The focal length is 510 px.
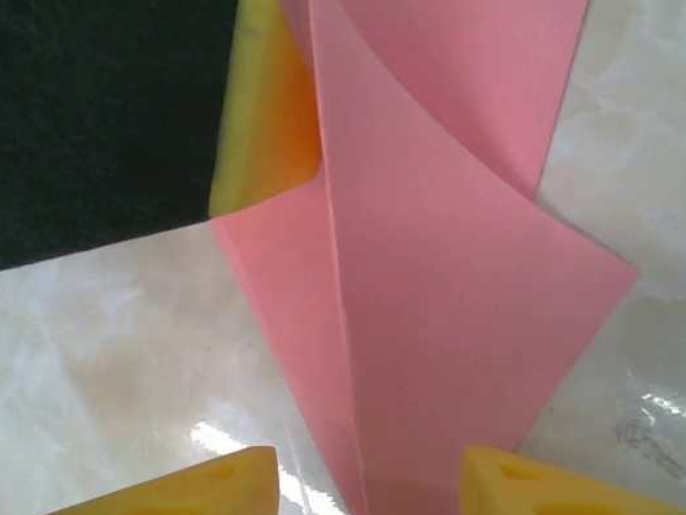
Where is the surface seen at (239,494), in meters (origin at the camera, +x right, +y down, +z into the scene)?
(-0.015, 0.033, 0.071)

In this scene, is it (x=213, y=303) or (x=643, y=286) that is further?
(x=213, y=303)

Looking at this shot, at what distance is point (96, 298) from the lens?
0.482 ft

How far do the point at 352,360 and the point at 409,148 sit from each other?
5.0 cm

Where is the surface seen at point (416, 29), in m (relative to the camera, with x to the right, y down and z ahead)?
(0.017, -0.053, 0.120)

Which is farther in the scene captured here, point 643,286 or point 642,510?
point 643,286

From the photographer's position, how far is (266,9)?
0.241ft

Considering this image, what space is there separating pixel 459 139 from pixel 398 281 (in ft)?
0.11

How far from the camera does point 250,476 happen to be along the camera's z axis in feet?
0.25

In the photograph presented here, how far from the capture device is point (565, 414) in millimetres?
100

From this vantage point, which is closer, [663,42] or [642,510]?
[642,510]

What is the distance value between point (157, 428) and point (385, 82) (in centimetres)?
10.5

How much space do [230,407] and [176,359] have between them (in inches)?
0.80

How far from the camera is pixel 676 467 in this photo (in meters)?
0.09

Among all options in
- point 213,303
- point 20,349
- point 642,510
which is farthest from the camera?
point 20,349

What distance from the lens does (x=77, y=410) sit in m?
0.14

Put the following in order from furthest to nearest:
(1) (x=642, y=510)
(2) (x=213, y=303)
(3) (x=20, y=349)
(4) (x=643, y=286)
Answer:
(3) (x=20, y=349) → (2) (x=213, y=303) → (4) (x=643, y=286) → (1) (x=642, y=510)

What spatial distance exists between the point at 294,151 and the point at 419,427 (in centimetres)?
6.3

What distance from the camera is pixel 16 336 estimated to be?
6.14 inches

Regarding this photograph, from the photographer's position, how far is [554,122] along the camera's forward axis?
10.9 centimetres

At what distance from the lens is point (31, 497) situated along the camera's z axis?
5.78 inches

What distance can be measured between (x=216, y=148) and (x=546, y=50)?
0.08m

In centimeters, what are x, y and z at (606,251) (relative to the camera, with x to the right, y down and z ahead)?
(5.4, -0.1, 10.2)
